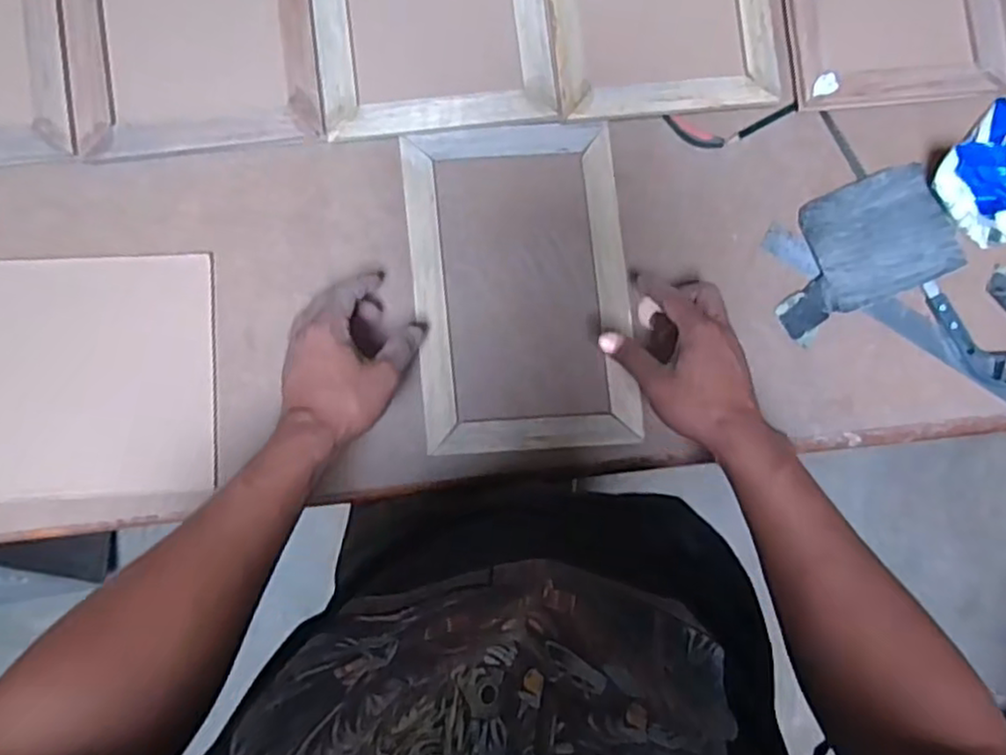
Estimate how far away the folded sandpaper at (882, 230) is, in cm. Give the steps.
Edge pixels: (819, 282), (957, 228)
True size ≈ 14.1 cm
Size in the image = √((957 - 819)² + (282 - 228)²) = 148 px
Focal length ≈ 690 px
Depth = focal length × true size / size in the image = 690 × 14.1 / 148 = 65.7 cm
